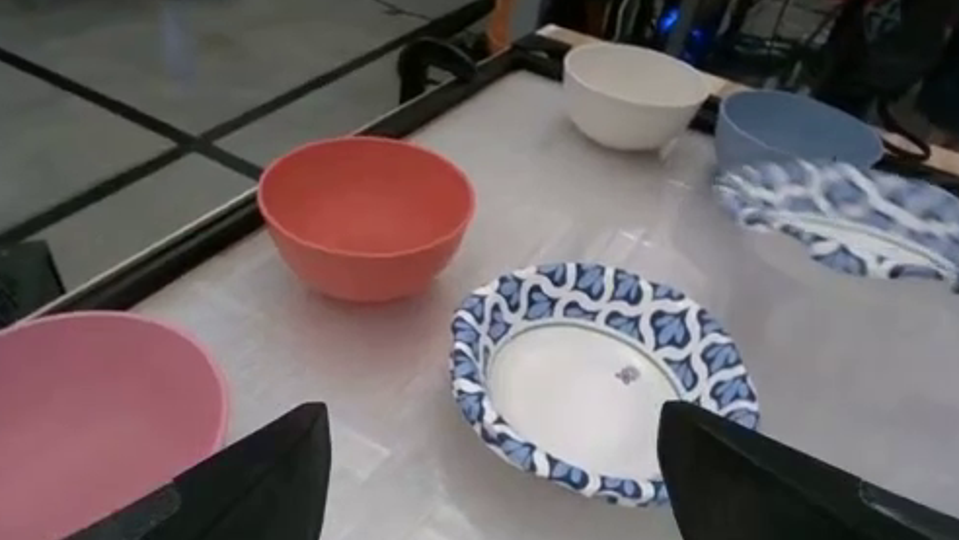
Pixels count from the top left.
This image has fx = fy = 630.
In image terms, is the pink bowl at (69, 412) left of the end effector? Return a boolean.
true

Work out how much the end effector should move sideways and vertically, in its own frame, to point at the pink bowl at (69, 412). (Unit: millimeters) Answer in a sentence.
Move the gripper 207 mm left and 104 mm down.

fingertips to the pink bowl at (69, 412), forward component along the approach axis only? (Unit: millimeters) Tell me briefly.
About 201 mm.

